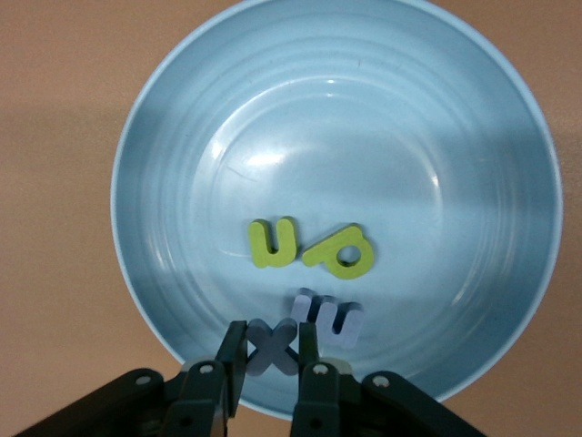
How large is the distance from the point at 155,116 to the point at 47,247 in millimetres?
116

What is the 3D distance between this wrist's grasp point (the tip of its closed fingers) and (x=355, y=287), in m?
0.054

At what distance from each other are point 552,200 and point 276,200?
4.69 inches

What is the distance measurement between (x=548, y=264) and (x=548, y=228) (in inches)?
0.59

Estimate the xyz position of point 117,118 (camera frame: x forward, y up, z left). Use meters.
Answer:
(0.188, 0.056, 0.095)

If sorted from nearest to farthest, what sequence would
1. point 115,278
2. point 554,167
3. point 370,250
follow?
point 554,167, point 370,250, point 115,278

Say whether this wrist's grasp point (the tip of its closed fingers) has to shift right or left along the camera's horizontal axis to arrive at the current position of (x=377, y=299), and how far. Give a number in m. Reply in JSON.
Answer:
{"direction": "right", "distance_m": 0.054}

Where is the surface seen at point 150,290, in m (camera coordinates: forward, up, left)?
(0.180, -0.035, 0.074)

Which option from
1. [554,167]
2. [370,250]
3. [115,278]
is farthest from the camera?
[115,278]

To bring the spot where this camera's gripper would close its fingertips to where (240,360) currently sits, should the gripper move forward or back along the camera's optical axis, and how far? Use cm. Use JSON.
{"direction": "back", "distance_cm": 2.2}

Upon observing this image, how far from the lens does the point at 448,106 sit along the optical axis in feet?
0.507

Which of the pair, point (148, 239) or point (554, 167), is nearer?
point (554, 167)

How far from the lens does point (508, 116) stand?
0.465 ft

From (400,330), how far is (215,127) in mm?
140

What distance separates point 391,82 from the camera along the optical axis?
15.8cm

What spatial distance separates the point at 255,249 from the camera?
0.579ft

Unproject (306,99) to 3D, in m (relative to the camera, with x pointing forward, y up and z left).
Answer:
(0.167, 0.058, -0.006)

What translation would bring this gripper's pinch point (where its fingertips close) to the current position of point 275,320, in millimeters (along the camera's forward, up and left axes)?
(28, 9, -1)

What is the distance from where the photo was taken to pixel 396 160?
16.8 centimetres

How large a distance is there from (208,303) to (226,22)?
13.6cm

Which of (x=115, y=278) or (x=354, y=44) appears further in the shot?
(x=115, y=278)

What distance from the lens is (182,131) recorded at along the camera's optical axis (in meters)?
0.171

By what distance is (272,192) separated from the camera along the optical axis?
0.179 m

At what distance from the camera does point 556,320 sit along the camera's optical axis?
17.8 cm

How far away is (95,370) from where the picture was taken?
224 millimetres

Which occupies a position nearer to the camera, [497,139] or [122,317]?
[497,139]

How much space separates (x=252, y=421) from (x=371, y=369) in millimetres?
86
